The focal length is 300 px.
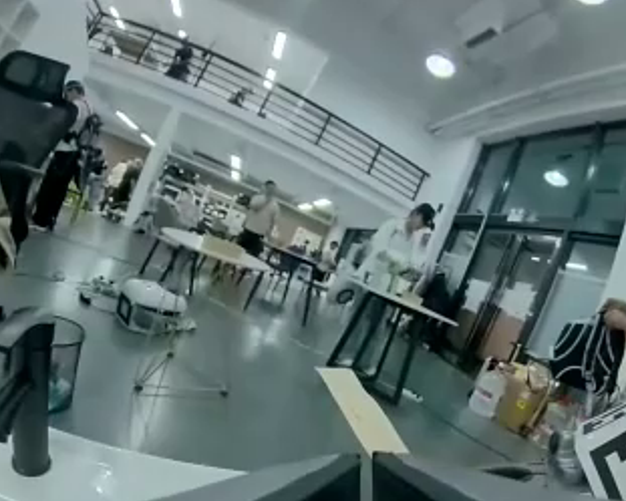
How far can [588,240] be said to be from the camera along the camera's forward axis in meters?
2.97

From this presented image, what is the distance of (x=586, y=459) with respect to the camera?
4.37 inches

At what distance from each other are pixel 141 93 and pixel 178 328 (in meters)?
5.10

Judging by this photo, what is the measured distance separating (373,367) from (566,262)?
9.939ft

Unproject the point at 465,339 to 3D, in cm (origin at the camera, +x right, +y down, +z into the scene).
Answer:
(239.4, 136.6, 424.0)

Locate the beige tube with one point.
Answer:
[367,409]

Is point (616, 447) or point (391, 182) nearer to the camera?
point (616, 447)

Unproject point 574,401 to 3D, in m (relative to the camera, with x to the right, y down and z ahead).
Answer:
(2.511, 1.408, 2.035)

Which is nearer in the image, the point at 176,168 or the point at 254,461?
the point at 254,461

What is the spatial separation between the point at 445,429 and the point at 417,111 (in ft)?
21.78

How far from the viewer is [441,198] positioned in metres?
5.77

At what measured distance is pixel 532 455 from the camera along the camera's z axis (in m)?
1.69

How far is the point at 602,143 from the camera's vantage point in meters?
3.17

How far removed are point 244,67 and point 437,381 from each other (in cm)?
630.8

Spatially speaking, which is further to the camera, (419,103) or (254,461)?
(419,103)

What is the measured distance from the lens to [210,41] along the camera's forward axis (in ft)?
18.40

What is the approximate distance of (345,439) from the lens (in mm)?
1371

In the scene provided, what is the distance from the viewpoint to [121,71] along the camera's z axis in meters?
4.92
